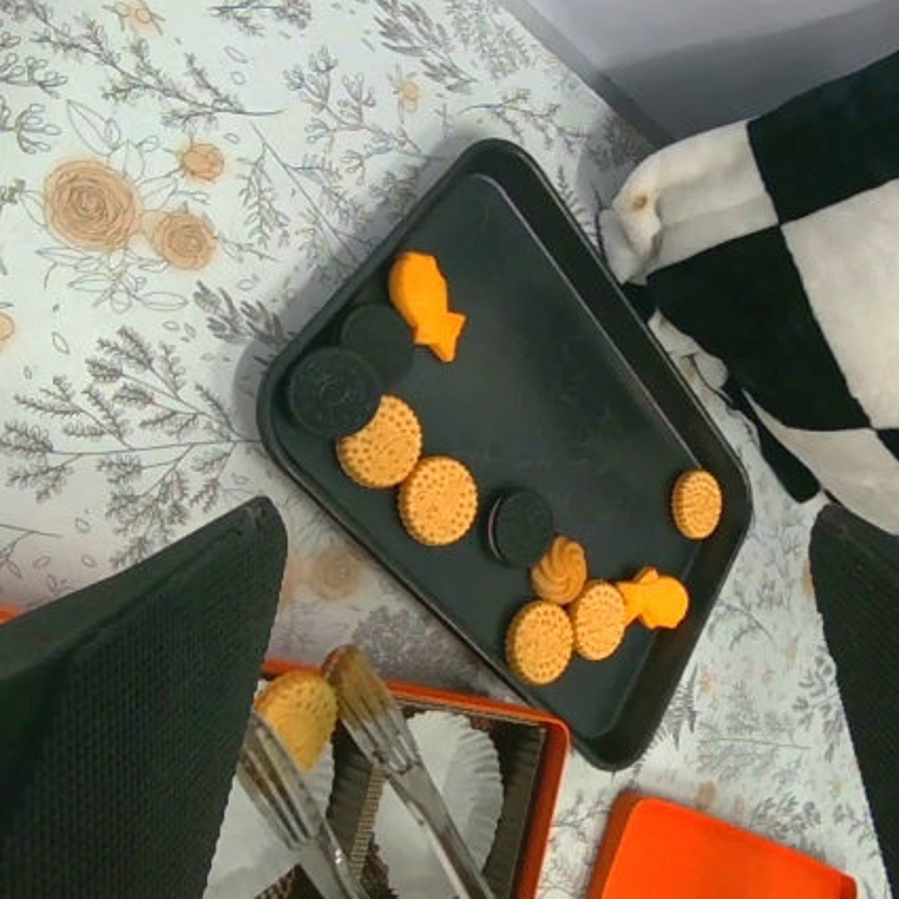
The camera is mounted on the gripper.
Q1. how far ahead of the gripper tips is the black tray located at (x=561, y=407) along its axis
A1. 28.4cm

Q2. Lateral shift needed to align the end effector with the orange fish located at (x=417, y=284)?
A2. Left: 7.6cm

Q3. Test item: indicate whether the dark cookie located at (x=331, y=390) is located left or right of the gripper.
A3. Left

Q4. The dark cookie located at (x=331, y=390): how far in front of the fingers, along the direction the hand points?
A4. 20.6cm

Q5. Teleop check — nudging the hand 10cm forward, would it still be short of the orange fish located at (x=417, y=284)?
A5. Yep

